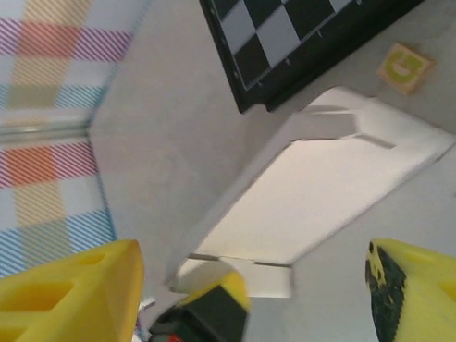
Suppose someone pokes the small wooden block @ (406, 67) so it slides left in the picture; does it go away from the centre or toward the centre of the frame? Toward the centre.
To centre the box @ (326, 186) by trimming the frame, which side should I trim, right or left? Left.
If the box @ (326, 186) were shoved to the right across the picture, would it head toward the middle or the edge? The edge.
